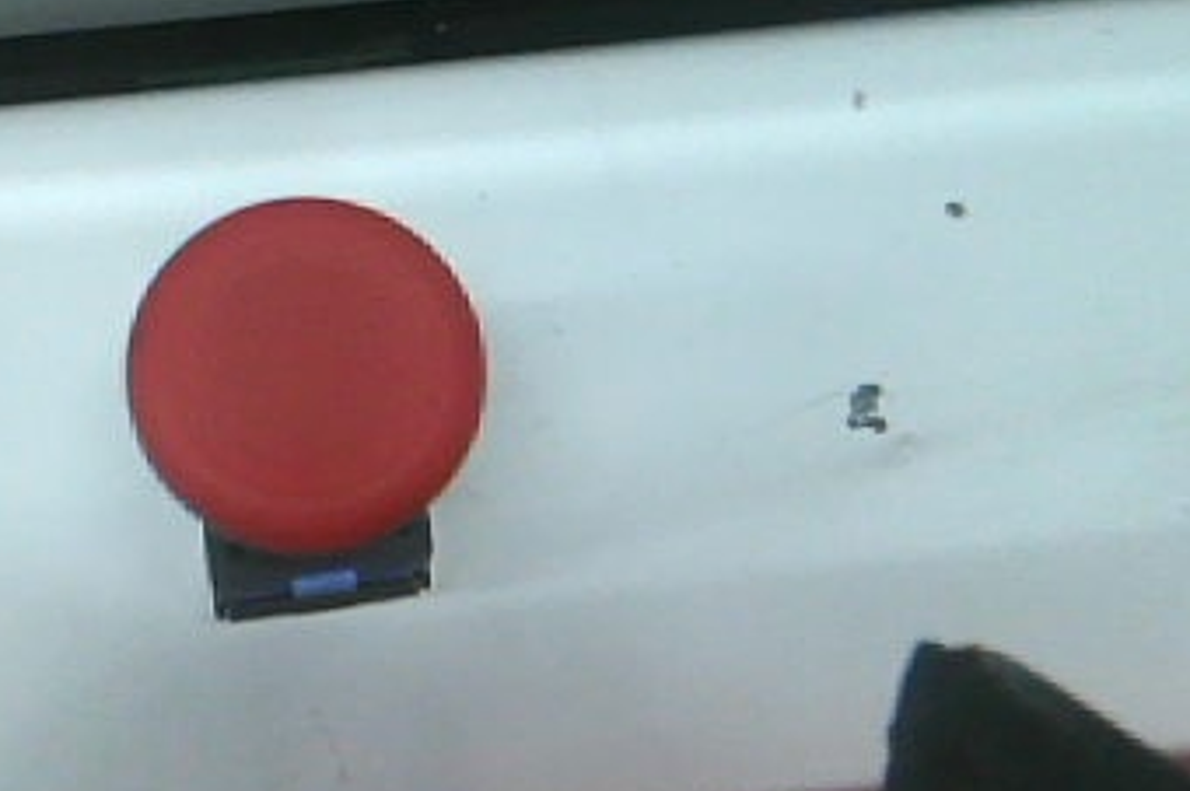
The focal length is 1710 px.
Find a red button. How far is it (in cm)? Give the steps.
Pixel: (306, 344)
Edges: (131, 376), (484, 376)
Span in pixels = 484 − 131 = 353 px
True span ≈ 3.8 cm
Depth = focal length × true span / span in pixels = 1710 × 3.8 / 353 = 18.4 cm
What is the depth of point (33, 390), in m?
0.253
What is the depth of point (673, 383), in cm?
25.6
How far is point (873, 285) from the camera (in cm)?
26.3
